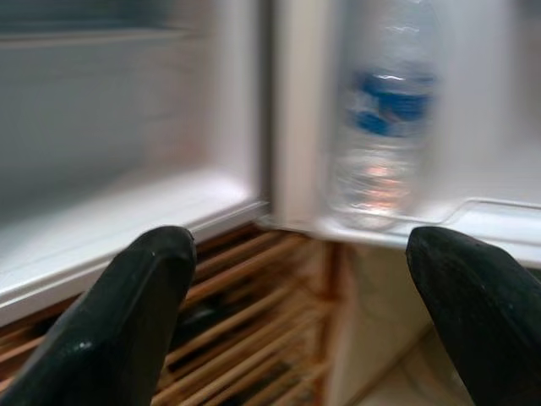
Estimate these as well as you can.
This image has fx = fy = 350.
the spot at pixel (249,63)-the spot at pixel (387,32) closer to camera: The spot at pixel (387,32).
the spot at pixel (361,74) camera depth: 26 centimeters.
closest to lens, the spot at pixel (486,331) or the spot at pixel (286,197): The spot at pixel (486,331).
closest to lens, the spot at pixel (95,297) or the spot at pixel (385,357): The spot at pixel (95,297).
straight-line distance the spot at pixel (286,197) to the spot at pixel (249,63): 14 centimeters.
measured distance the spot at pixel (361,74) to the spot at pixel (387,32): 3 centimeters.
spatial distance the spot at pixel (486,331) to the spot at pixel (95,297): 7 centimeters.
